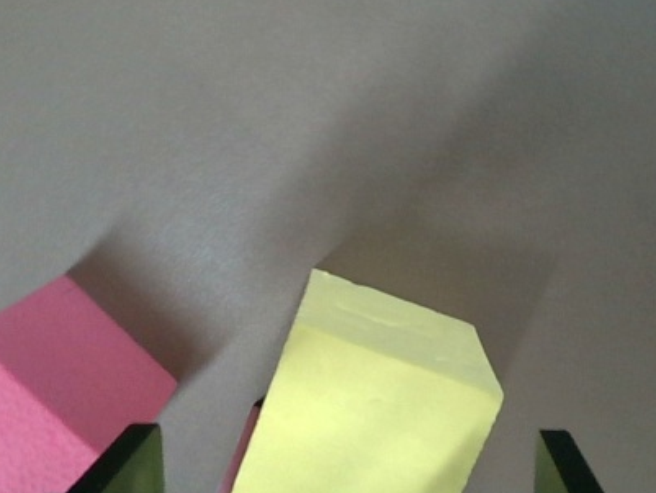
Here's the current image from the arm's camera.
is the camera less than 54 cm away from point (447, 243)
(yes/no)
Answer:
yes
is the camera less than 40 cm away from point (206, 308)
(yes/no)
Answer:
yes
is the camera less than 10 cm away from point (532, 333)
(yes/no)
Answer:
no
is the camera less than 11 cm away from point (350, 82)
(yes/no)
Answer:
no
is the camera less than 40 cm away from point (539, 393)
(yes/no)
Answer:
yes
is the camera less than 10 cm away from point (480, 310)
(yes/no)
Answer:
no
